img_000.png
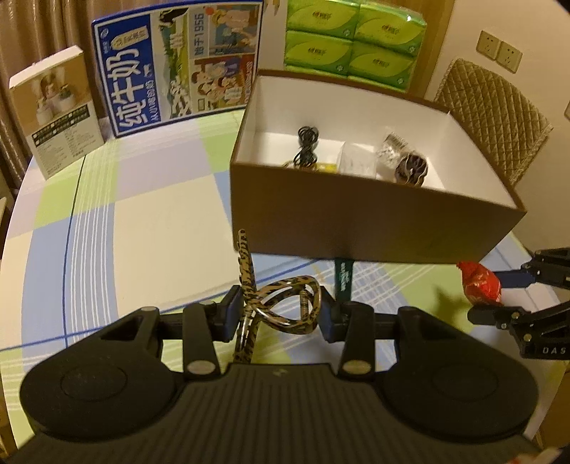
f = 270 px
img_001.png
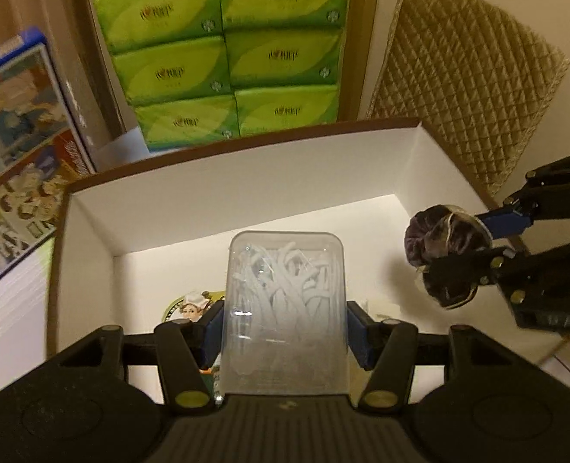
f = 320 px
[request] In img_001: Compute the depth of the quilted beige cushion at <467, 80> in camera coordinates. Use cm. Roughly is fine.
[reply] around 60 cm
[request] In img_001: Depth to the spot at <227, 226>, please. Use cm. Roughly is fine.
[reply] around 34 cm
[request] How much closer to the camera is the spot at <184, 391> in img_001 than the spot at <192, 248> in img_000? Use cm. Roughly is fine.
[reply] 22 cm
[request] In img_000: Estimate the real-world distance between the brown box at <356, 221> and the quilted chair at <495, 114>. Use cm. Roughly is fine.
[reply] around 81 cm
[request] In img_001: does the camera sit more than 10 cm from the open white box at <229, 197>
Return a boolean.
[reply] true
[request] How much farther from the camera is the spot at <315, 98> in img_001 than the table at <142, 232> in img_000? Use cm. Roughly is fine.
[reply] 10 cm
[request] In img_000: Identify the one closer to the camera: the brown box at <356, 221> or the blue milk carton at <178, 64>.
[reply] the brown box
